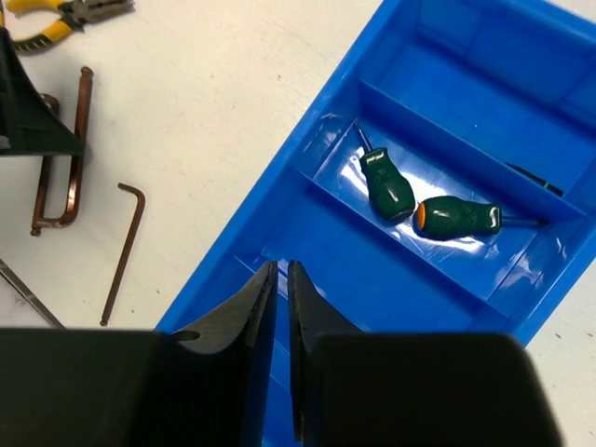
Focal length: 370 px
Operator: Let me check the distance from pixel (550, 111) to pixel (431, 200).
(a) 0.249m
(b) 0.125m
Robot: (b) 0.125m
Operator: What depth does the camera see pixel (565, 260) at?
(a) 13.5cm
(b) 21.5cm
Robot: (b) 21.5cm
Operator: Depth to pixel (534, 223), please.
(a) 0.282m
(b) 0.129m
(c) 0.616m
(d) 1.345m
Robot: (a) 0.282m
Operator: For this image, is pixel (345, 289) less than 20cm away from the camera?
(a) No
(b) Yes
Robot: (a) No
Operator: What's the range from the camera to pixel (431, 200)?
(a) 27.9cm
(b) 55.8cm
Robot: (a) 27.9cm
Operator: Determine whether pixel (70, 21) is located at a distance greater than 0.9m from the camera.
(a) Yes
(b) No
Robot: (b) No
